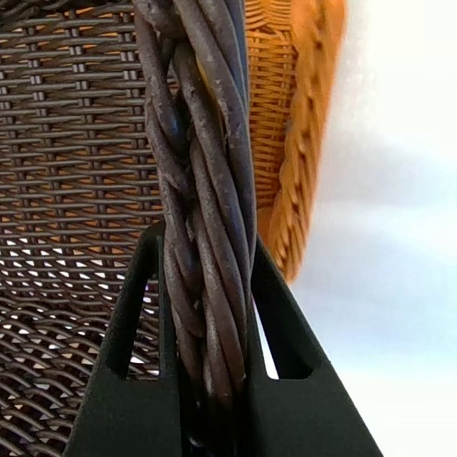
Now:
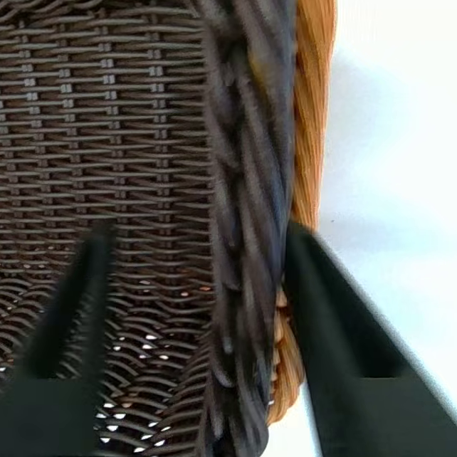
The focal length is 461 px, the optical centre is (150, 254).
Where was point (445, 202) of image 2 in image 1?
[415, 191]
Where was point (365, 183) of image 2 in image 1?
[358, 173]
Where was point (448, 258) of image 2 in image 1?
[415, 235]
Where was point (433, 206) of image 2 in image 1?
[407, 194]
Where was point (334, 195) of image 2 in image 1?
[335, 181]
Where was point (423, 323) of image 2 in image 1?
[393, 286]
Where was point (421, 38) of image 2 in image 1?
[405, 71]
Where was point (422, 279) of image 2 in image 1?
[395, 250]
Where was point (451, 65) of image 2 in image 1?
[425, 91]
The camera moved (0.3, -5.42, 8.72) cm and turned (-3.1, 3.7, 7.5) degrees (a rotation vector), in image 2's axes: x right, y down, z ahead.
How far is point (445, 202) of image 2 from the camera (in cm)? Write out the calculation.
In image 1: (415, 191)
Lens distortion: small
With the camera's turn undone = (415, 191) rotated by (3.1, -3.7, -7.5) degrees = (368, 136)
Disparity in x = 368 - 445 = -77 px
Pixels from centre = 368 - 150 = 218 px
Depth = (focal length · move right - pixels from centre · move ahead) / disparity = (461 · 0.3 - 218 · 8.72) / (-77) = (138.3 - 1900.96) / (-77) = -1762.66 / (-77) = 22.9 cm
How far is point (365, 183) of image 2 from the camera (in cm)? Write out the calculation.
In image 1: (358, 173)
Lens distortion: small
With the camera's turn undone = (358, 173) rotated by (3.1, -3.7, -7.5) degrees = (312, 125)
Disparity in y = 125 - 183 = -58 px
Pixels from centre = 125 - 254 = -129 px
Depth = (focal length · move down - pixels from centre · move ahead) / disparity = (461 · (-5.42) - (-129) · 8.72) / (-58) = (-2498.62 - (-1124.88)) / (-58) = -1373.74 / (-58) = 23.7 cm
